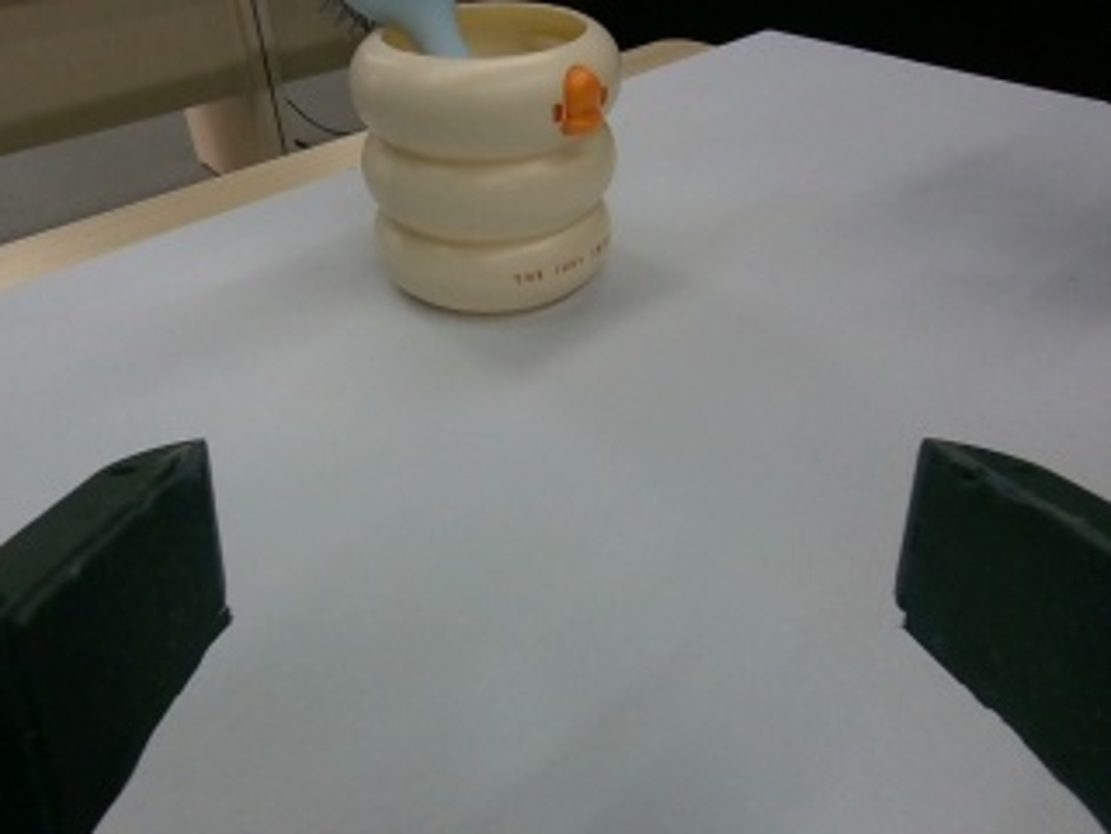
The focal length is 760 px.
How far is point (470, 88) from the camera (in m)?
0.253
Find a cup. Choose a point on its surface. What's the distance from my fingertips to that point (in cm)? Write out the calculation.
Where the fingertips would meet: pixel (563, 467), depth ≈ 11.4 cm
Cup: pixel (494, 158), depth ≈ 26.7 cm
Forward = object depth − fingertip depth = 26.7 − 11.4 = 15.3 cm
Right of the fingertips ≈ -1.1 cm
Down from the fingertips ≈ -9.9 cm
Straight-line distance = √(forward² + right² + down²) = √(15.3² + (-1.1)² + (-9.9)²) = 18.3 cm
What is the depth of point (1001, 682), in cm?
7.8
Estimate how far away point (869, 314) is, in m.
0.314
